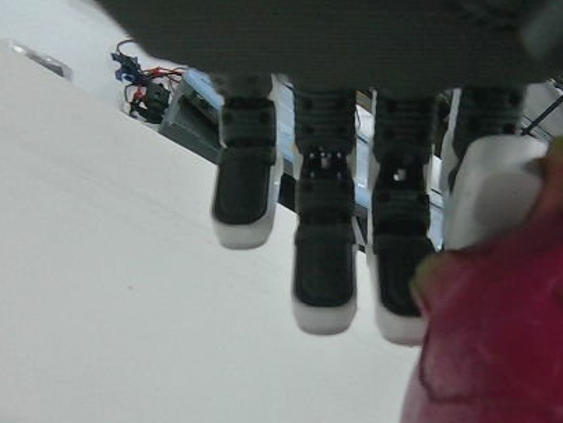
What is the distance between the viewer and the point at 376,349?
612 mm

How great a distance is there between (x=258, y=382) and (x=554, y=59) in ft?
1.45

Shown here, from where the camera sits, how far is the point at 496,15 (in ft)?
0.28

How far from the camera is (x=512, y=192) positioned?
0.11m

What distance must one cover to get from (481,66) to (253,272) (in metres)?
0.51

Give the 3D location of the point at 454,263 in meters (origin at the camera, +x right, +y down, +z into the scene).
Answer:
(0.030, 0.009, 0.107)

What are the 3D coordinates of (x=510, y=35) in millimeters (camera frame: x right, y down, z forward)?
(33, -25, 90)

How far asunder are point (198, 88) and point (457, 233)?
0.69m

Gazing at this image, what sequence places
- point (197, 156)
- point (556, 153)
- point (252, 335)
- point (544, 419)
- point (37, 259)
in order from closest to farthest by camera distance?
point (544, 419) → point (556, 153) → point (37, 259) → point (252, 335) → point (197, 156)

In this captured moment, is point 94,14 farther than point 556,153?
Yes

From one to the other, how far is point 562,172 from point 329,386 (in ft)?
1.51

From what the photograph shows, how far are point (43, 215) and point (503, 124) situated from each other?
421mm

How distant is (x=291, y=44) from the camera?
0.317 feet

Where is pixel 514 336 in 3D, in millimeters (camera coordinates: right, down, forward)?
(34, 18, 89)

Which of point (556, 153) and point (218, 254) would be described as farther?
point (218, 254)

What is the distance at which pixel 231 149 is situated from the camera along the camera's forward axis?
18.4cm

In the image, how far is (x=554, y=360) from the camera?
8.4 cm

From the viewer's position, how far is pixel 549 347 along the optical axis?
8.5cm

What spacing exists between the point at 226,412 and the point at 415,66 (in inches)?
15.68

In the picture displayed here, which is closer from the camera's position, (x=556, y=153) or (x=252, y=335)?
(x=556, y=153)

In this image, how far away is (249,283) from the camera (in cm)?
57.9

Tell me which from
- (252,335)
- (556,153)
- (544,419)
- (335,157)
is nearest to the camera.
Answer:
(544,419)

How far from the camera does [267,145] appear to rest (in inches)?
7.31
